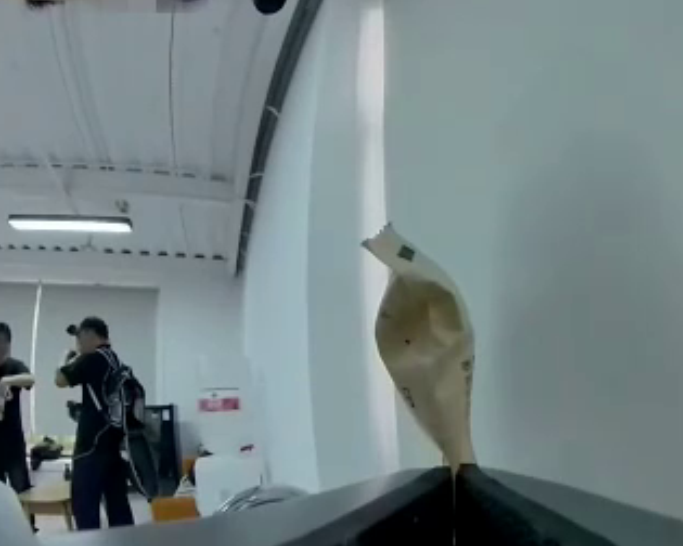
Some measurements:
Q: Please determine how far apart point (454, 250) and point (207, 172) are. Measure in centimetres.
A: 273.9 cm
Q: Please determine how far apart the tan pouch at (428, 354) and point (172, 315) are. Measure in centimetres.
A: 447.4 cm
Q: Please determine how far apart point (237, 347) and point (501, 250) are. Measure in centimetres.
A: 405.7 cm
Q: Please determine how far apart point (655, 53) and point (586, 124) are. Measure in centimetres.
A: 10.7 cm
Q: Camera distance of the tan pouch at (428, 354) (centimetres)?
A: 9.0 cm
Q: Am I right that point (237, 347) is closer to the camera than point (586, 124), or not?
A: no
